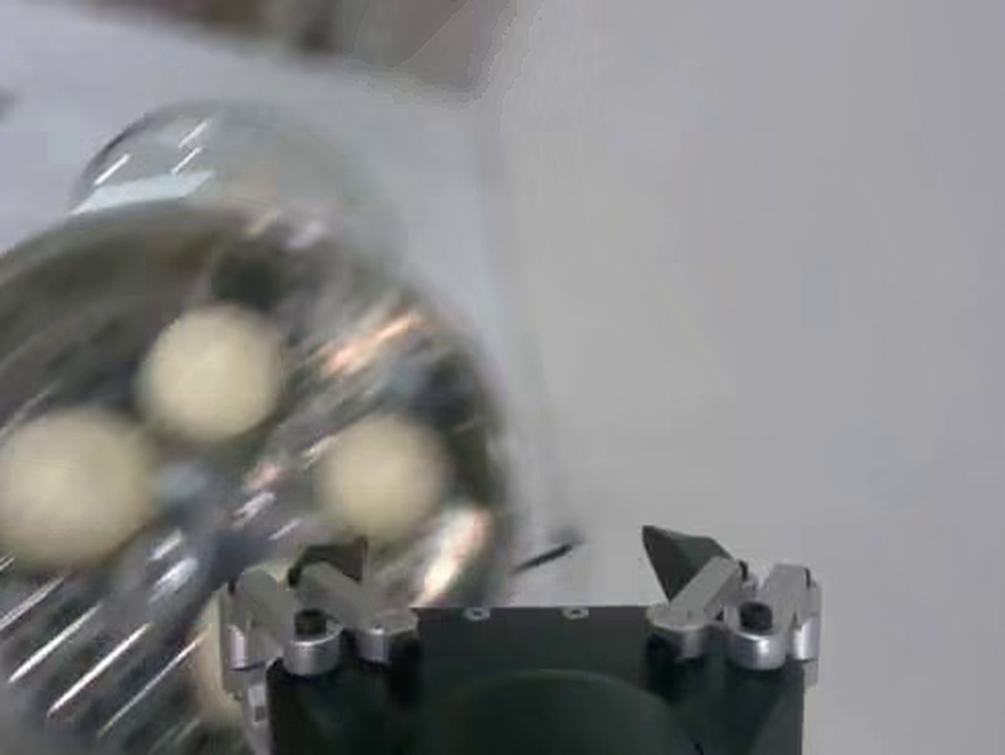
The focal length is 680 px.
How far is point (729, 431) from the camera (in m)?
0.467
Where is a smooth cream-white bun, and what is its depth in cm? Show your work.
Pixel: (212, 370)
Edges: (190, 440), (234, 306)
Size in pixels = sqrt((234 - 190)^2 + (440 - 306)^2) = 141 px
Actual size ≈ 8.4 cm
Distance from the camera = focal length * actual size / size in pixels = 680 * 8.4 / 141 = 40.5 cm
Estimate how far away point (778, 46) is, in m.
0.452
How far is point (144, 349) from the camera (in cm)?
40.3
